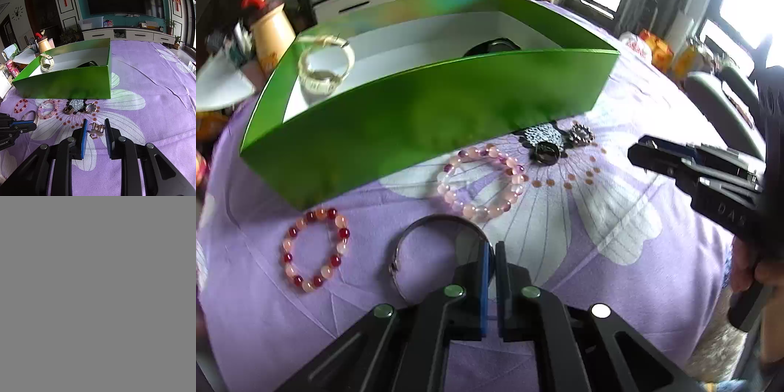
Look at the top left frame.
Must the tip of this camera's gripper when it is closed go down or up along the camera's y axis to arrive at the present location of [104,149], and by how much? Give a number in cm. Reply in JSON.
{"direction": "down", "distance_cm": 3.9}

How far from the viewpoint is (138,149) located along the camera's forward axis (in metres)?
0.069

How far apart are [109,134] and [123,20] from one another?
2.203 metres

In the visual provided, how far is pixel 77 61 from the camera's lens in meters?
0.318

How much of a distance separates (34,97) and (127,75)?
258 millimetres

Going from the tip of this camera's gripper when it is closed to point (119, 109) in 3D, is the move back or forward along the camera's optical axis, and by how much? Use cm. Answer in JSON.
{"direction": "forward", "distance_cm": 3.6}

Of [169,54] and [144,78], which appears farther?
[169,54]

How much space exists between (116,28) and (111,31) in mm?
107

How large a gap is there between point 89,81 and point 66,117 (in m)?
0.082

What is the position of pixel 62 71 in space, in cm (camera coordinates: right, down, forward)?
(-5.8, -4.3, 14.2)

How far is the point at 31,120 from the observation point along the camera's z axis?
0.517ft

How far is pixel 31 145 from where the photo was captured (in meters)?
0.132

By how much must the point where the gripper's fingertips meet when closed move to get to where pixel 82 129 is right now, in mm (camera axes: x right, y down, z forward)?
(-16, -2, -33)

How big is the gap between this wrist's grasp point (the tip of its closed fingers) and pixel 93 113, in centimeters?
4.0

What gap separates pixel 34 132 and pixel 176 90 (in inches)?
13.33

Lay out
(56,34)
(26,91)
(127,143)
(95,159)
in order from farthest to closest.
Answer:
(56,34) > (26,91) > (95,159) > (127,143)

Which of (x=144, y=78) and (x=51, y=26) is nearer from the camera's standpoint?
(x=144, y=78)

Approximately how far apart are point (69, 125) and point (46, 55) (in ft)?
0.928

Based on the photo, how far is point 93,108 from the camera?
0.569 feet

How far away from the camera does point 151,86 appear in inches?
7.48

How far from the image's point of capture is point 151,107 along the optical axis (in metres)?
0.154

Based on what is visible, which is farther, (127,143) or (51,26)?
(51,26)

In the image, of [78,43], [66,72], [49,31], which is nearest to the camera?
[66,72]

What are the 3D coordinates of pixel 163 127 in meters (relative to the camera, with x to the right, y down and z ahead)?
(0.111, 0.050, 0.124)

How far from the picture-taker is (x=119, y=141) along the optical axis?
7.5 centimetres

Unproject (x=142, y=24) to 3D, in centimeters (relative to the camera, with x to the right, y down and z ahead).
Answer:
(93.6, -153.6, 132.5)

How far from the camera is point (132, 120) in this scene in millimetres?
146
